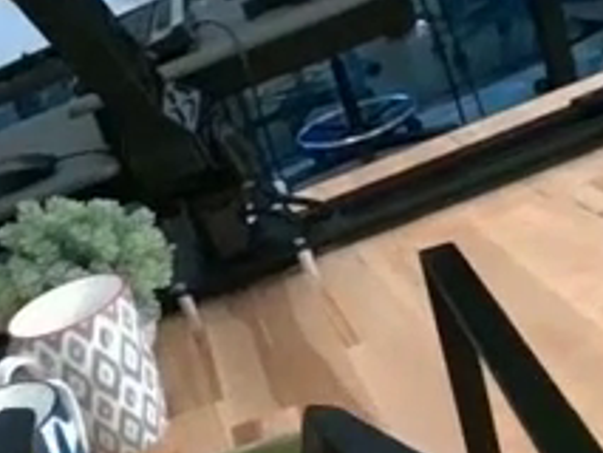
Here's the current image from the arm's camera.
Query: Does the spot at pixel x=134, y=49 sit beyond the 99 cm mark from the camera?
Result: No.
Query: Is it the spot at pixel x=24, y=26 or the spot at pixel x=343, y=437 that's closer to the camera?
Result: spot at pixel x=343, y=437
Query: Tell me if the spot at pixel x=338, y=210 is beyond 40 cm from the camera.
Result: Yes.
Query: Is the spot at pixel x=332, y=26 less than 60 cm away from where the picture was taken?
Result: No.
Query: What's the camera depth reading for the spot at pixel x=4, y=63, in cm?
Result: 313.8
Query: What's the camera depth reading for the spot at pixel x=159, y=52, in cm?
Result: 112.8
